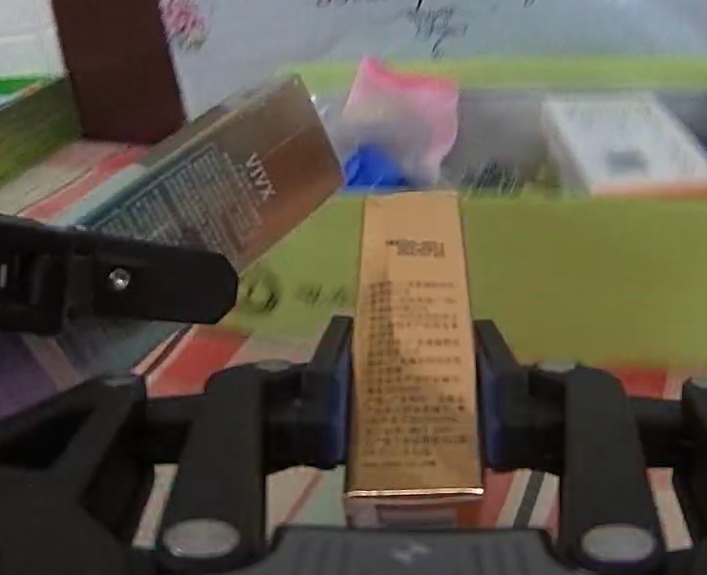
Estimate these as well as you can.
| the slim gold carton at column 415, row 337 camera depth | 0.12 meters |
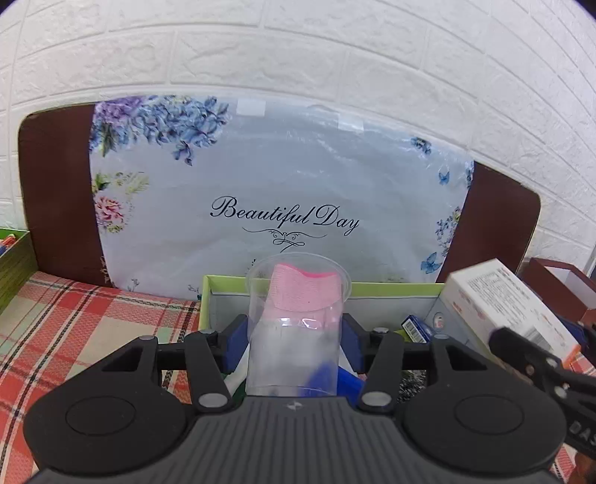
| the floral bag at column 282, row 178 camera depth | 0.29 meters |
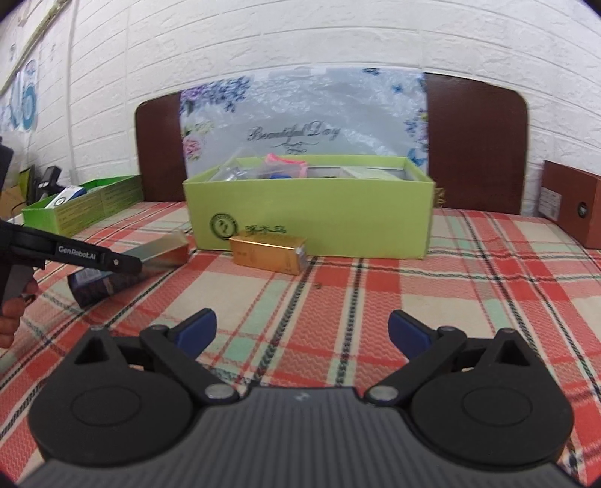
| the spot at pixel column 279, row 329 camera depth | 0.20 meters |
